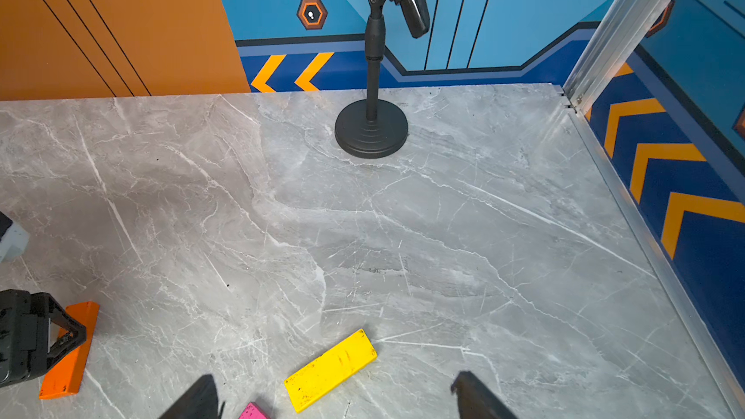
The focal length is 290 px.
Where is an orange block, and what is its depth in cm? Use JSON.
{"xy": [63, 378], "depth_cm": 29.5}
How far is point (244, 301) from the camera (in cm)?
33.6
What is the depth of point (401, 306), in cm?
32.1
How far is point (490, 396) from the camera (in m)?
0.080
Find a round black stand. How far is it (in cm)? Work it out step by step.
Location: (370, 139)
Edges: (334, 128), (407, 130)
Apparent size = √((407 − 334)² + (130 − 128)²) = 73 px
True size ≈ 11.3 cm
Distance from the camera = focal length × true size ÷ apparent size = 290 × 11.3 ÷ 73 = 44.9 cm
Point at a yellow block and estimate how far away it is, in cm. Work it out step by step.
Location: (310, 384)
Edges: (290, 398), (370, 342)
Apparent size = √((370 − 290)² + (398 − 342)²) = 98 px
True size ≈ 9.0 cm
Distance from the camera = focal length × true size ÷ apparent size = 290 × 9.0 ÷ 98 = 26.6 cm
